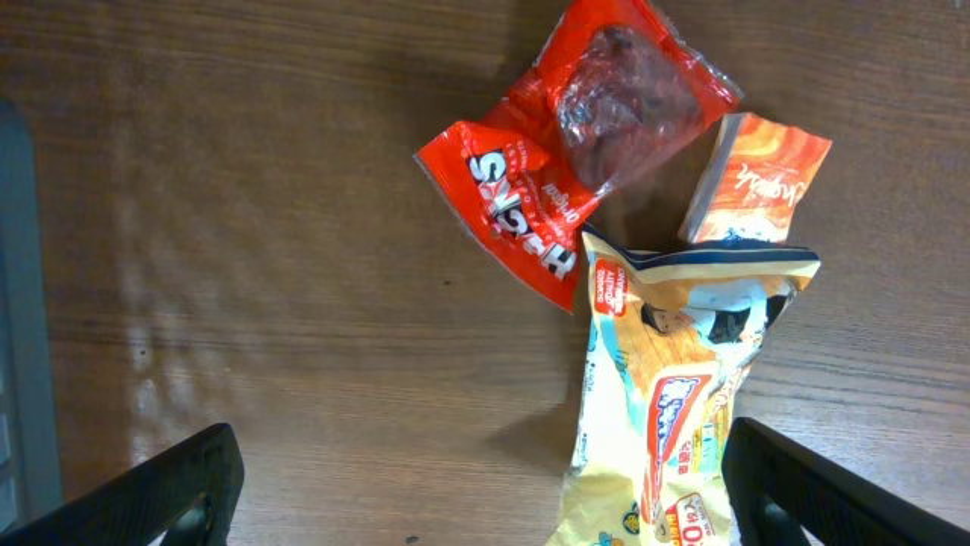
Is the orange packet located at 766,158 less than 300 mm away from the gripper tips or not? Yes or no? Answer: Yes.
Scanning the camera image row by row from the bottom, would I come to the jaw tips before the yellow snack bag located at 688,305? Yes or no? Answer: Yes.
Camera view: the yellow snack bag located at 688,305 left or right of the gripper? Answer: It's right for the yellow snack bag located at 688,305.
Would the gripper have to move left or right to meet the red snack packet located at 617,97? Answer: Right!
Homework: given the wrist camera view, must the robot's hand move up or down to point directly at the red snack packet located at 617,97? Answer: Up, in the camera frame.
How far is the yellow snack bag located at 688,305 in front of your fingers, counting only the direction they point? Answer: 144 mm in the pointing direction.
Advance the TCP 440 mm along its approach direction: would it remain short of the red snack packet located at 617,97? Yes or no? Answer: No.
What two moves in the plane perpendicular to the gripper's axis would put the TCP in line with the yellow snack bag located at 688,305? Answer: The alignment correction needed for the yellow snack bag located at 688,305 in the tool frame is 102 mm to the right and 50 mm down.
